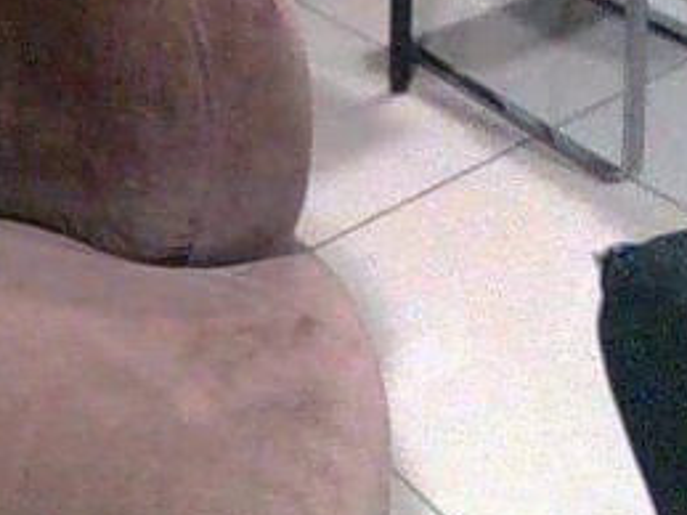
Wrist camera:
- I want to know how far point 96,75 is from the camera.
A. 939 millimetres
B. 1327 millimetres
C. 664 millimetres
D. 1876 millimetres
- C.
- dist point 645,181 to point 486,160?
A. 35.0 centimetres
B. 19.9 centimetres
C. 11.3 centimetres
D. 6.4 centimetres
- B.
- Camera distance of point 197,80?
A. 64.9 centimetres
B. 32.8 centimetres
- A.
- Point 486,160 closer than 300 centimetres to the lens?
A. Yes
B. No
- A.
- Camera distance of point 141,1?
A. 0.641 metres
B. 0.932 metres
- A.
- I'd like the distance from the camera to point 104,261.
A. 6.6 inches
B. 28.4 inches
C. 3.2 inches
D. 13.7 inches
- B.
